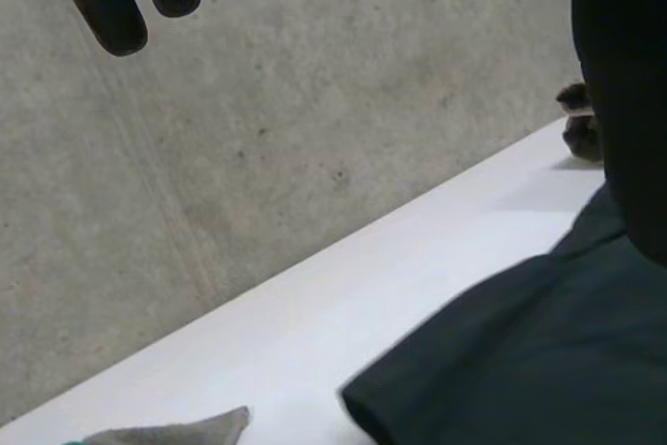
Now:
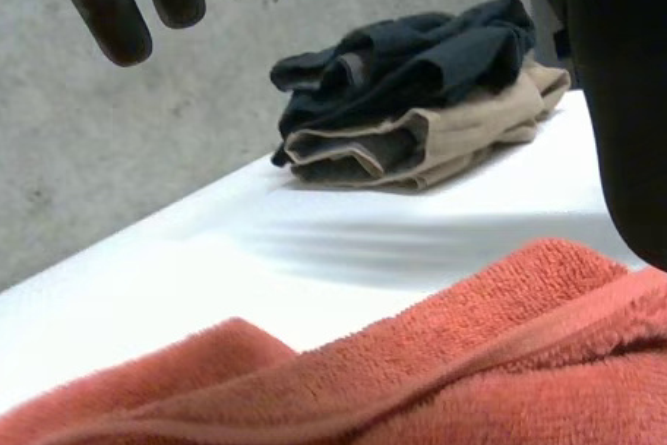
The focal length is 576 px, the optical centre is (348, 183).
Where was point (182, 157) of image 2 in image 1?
[448, 143]
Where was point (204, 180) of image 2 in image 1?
[466, 164]
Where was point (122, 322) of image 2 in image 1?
[440, 275]
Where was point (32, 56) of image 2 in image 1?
[335, 61]
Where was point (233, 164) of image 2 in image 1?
[491, 149]
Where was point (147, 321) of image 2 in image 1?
[463, 274]
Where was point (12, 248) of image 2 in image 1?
[322, 218]
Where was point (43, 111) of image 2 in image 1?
[343, 106]
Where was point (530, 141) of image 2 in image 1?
out of view
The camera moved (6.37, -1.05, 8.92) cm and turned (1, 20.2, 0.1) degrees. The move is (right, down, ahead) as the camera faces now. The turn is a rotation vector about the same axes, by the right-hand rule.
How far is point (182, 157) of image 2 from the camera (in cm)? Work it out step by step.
In image 1: (448, 143)
Lens distortion: small
Without the rotation = (448, 143) rotated by (-1, -20.2, -0.1) degrees = (243, 153)
Parallax in x = 243 - 182 = 61 px
Pixels from centre = 243 - 348 = -105 px
Depth = (focal length * move right - pixels from centre * move ahead) / parallax = (576 * 6.37 - (-105) * 8.92) / 61 = (3669.12 - (-936.6)) / 61 = 4605.72 / 61 = 75.5 cm
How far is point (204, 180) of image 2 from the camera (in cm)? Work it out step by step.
In image 1: (466, 164)
Lens distortion: small
Without the rotation = (466, 164) rotated by (-1, -20.2, -0.1) degrees = (261, 174)
Parallax in x = 261 - 204 = 57 px
Pixels from centre = 261 - 348 = -87 px
Depth = (focal length * move right - pixels from centre * move ahead) / parallax = (576 * 6.37 - (-87) * 8.92) / 57 = (3669.12 - (-776.04)) / 57 = 4445.16 / 57 = 78.0 cm
